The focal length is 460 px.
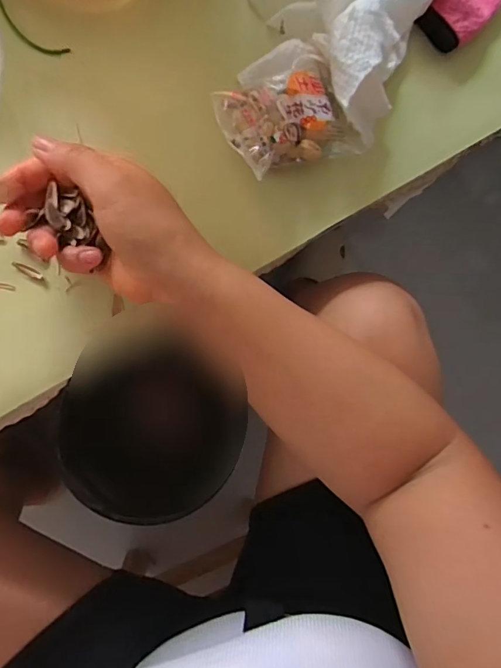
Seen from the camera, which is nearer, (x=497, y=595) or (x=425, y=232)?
(x=497, y=595)

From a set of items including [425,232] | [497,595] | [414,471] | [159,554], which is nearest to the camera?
[497,595]

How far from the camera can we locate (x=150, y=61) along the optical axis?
1.125ft

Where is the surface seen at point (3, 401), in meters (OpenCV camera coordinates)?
(-0.175, 0.048, 0.328)

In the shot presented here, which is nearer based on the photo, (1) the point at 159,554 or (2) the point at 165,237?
(2) the point at 165,237

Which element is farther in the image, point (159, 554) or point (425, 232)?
point (425, 232)

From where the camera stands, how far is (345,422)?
28.5 centimetres

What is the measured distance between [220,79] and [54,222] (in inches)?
6.61

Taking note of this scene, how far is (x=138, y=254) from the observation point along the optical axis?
0.26 meters

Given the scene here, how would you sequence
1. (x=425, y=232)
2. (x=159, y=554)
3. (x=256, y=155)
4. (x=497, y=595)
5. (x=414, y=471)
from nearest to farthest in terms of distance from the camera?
(x=497, y=595), (x=414, y=471), (x=256, y=155), (x=159, y=554), (x=425, y=232)

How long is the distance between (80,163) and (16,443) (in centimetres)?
55.7

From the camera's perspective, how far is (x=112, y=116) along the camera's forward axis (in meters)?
0.34

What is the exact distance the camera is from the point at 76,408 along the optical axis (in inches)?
22.02

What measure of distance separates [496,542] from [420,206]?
1.53 m

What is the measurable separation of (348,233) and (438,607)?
1389mm

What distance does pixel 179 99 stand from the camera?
345 mm

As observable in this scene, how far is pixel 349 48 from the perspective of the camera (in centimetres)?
31.5

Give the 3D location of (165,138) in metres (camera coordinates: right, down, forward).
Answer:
(-0.064, -0.147, 0.349)

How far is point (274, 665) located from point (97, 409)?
0.36 meters

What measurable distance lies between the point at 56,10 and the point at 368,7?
0.22 m

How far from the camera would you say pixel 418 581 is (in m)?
0.27

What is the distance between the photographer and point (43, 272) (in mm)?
325

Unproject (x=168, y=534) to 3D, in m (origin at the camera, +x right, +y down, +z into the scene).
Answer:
(-0.149, 0.368, 0.848)
